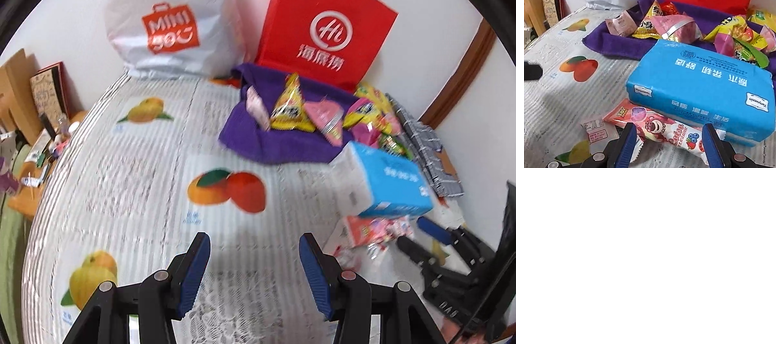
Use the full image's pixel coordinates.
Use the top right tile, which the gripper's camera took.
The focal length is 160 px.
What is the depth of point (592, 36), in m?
0.241
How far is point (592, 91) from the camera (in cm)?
20.9
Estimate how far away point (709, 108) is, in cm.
13.6
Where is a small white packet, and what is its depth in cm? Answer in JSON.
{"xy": [596, 131], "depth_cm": 14.8}
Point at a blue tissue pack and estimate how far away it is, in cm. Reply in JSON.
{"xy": [705, 91], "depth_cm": 14.4}
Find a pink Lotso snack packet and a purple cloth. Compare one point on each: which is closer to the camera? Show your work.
Pink Lotso snack packet: at (666, 130), depth ≈ 14.4 cm
Purple cloth: at (604, 42), depth ≈ 24.0 cm
Depths: 14.4 < 24.0
Closer: pink Lotso snack packet
